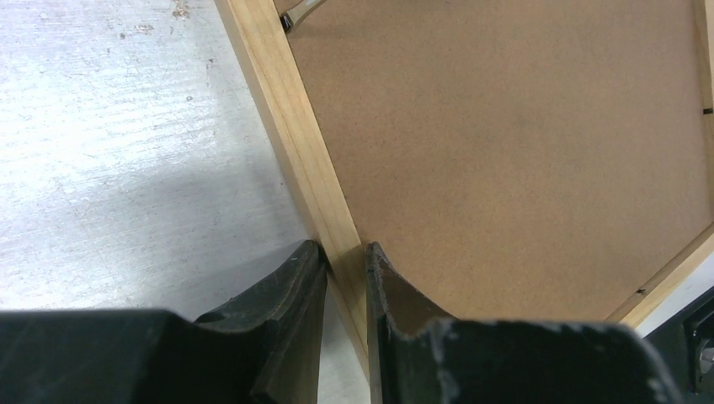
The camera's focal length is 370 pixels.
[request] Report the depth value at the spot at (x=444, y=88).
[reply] The distance between the camera and the spot at (x=444, y=88) comes out to 17.1 centimeters.
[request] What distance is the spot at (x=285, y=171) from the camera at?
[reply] The camera depth at the spot at (x=285, y=171) is 14.0 centimeters.
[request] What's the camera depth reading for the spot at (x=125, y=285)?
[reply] The spot at (x=125, y=285) has a depth from the camera of 12.3 centimeters.
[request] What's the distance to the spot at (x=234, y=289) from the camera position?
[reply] The range from the camera to the spot at (x=234, y=289) is 14.0 centimeters.
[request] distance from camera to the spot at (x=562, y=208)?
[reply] From the lens, the spot at (x=562, y=208) is about 21.9 centimeters away.
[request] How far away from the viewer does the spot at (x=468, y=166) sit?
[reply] As far as I can tell, the spot at (x=468, y=166) is 18.3 centimeters from the camera.
